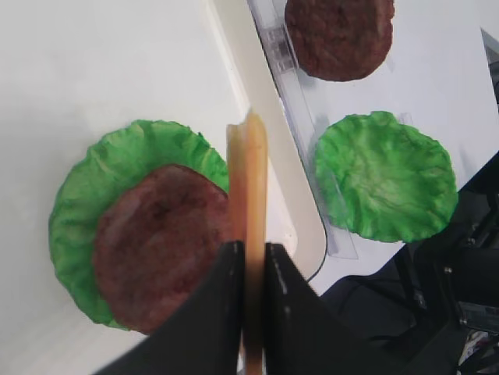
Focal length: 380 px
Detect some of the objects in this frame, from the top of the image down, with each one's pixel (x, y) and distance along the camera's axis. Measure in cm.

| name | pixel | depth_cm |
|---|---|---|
| brown burger patty | [332, 40] | 28.8 |
| white tray | [76, 73] | 22.1 |
| white tray | [434, 76] | 47.8 |
| clear plastic tray | [306, 121] | 33.3 |
| green lettuce leaf | [116, 164] | 21.0 |
| green lettuce leaf | [380, 178] | 31.4 |
| brown burger patty | [157, 244] | 20.0 |

